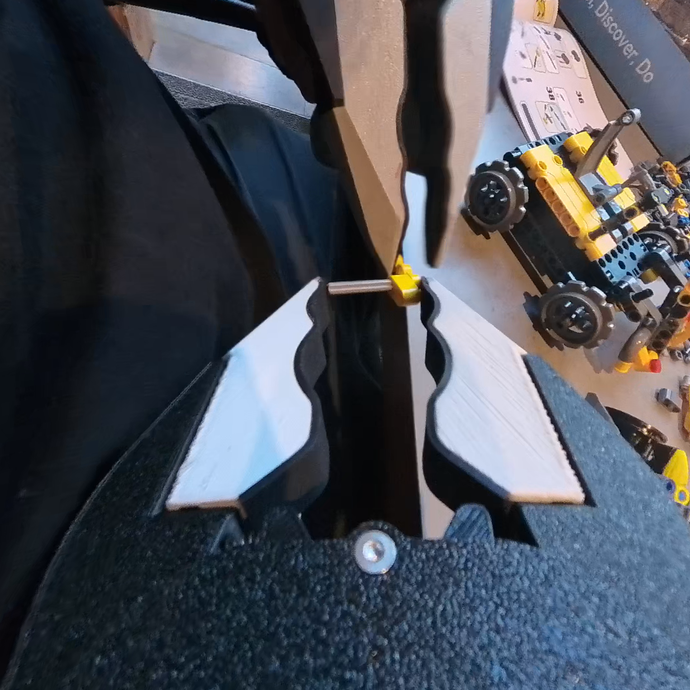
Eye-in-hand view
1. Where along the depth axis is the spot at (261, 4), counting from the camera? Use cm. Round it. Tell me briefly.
Depth: 14 cm.
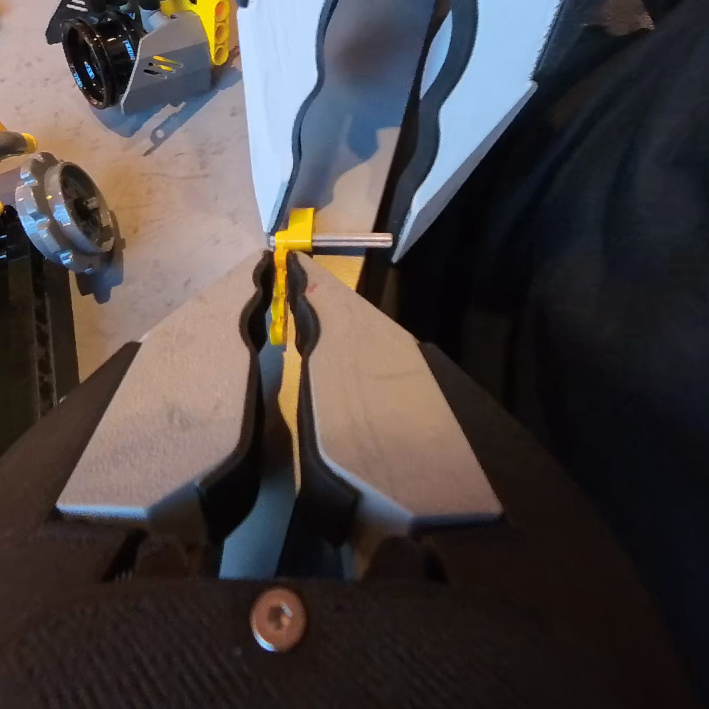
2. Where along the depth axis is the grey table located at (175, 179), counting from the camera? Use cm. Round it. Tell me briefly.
Depth: 16 cm.
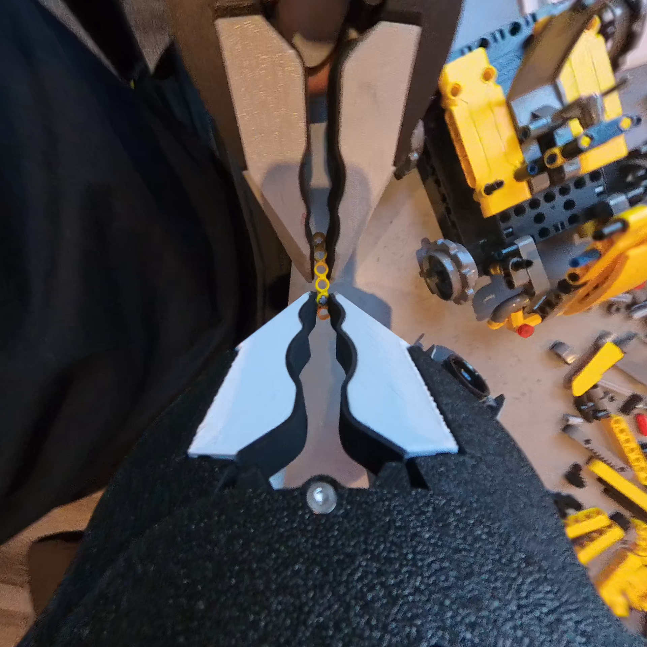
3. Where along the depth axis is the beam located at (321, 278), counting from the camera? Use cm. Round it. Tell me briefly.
Depth: 14 cm.
